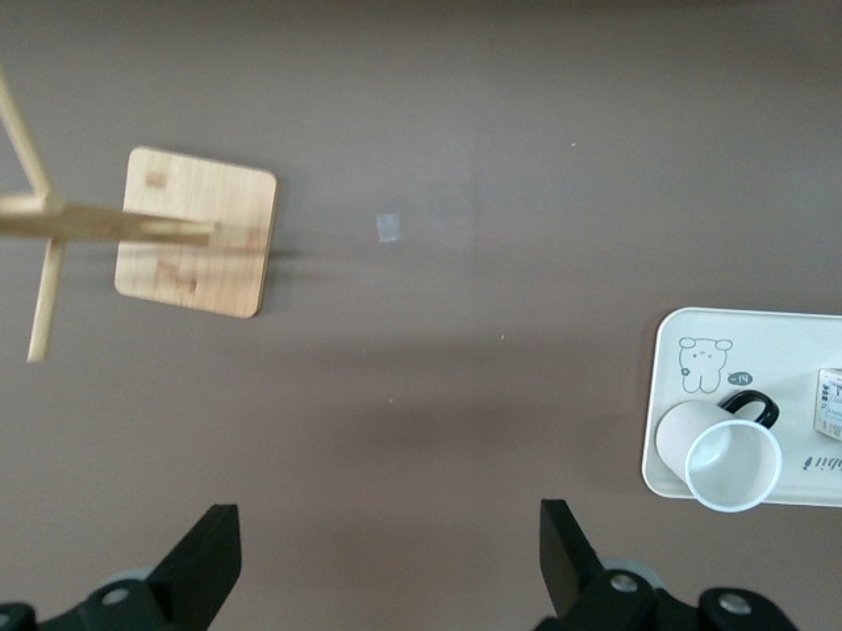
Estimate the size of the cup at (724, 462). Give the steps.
Actual size ≈ 10.8 cm
Opposite edges: (712, 403), (734, 511)
Size in pixels = sqrt((734 - 712)^2 + (511 - 403)^2) = 110 px
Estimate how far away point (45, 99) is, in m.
0.55
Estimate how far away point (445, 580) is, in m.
0.61
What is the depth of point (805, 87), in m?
0.53
